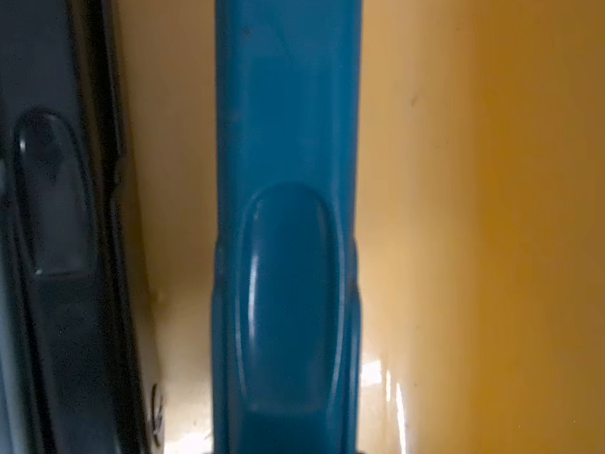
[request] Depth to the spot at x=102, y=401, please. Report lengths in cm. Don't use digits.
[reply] ten centimetres
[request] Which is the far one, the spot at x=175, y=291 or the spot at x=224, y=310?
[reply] the spot at x=175, y=291
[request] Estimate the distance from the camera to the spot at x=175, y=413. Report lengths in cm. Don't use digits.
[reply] fourteen centimetres
